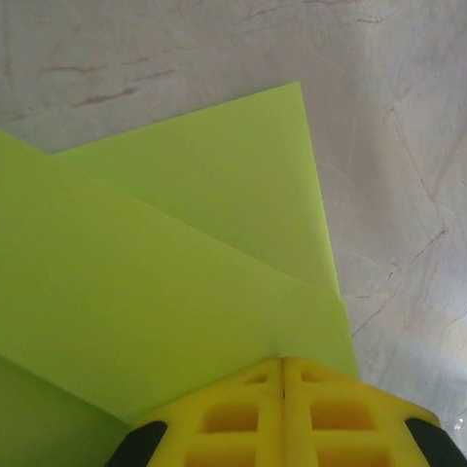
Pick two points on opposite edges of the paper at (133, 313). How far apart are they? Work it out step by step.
Real span ~ 3.4 cm
Edges: (90, 402), (178, 220)
Span in pixels = sqrt((178 - 90)**2 + (402 - 220)**2) = 202 px
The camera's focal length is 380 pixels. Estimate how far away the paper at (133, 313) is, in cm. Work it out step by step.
Depth = focal length * real span / span in pixels = 380 * 3.4 / 202 = 6.4 cm
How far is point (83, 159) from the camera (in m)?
0.058
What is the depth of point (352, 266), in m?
0.109
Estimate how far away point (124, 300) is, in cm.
6.4
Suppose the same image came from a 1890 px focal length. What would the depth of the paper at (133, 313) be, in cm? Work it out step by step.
Depth = focal length * real span / span in pixels = 1890 * 3.4 / 202 = 31.8 cm
